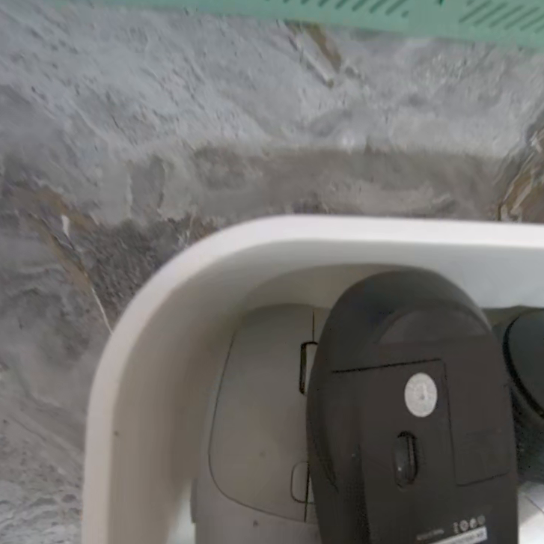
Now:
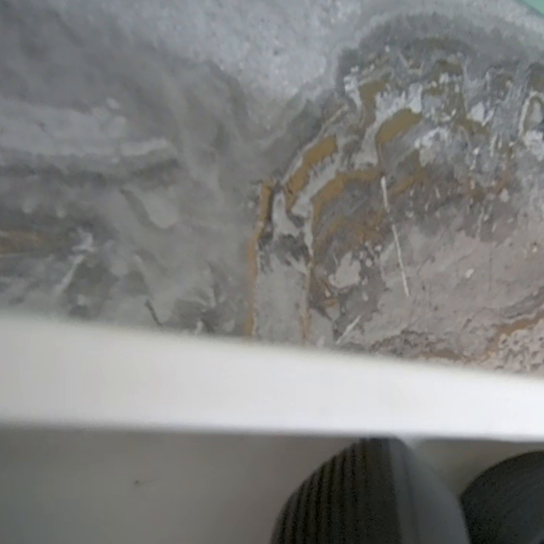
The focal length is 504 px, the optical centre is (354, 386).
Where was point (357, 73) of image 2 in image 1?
[537, 134]
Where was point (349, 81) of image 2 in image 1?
[533, 140]
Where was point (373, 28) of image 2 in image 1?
[543, 108]
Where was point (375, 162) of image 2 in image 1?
out of view
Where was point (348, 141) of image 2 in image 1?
[536, 170]
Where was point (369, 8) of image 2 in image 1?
[539, 99]
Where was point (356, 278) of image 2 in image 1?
out of view
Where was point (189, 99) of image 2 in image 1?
[457, 172]
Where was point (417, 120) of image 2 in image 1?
out of view
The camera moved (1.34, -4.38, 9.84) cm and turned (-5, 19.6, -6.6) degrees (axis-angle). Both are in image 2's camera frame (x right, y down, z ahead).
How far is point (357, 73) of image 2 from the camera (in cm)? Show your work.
Match in image 1: (537, 134)
Lens distortion: small, but non-square pixels can throw off triangulation
Depth by eye ≈ 10.8 cm
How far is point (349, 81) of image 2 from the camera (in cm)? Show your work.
Match in image 1: (533, 140)
Lens distortion: small, but non-square pixels can throw off triangulation
Depth by eye ≈ 10.7 cm
